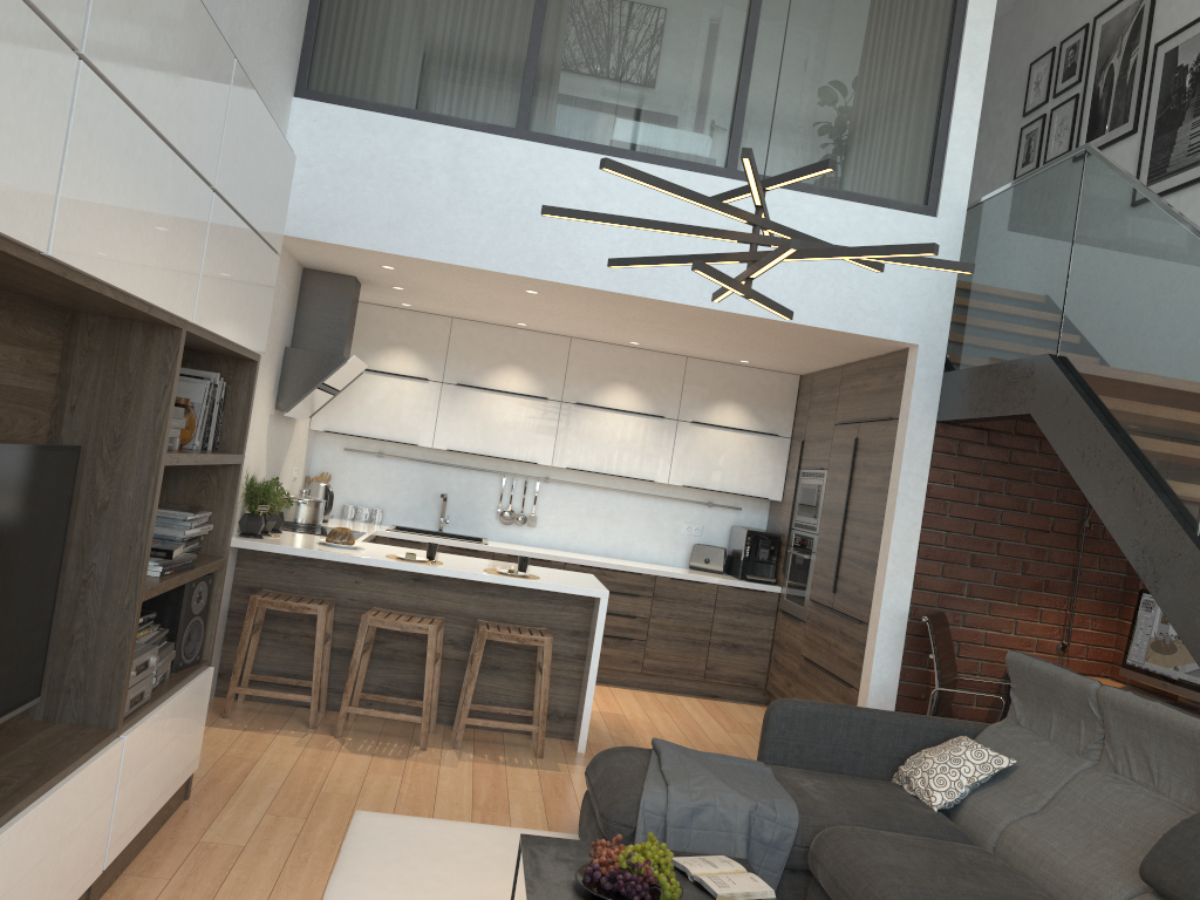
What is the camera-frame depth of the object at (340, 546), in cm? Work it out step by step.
Opposite edges: (317, 543), (364, 549)
Real size across the line of sight ≈ 25.5 cm
Size in pixels = sqrt((364 - 317)^2 + (549 - 543)^2) = 47 px
Focal length ≈ 1040 px
Depth = focal length * real size / size in pixels = 1040 * 25.5 / 47 = 564.3 cm
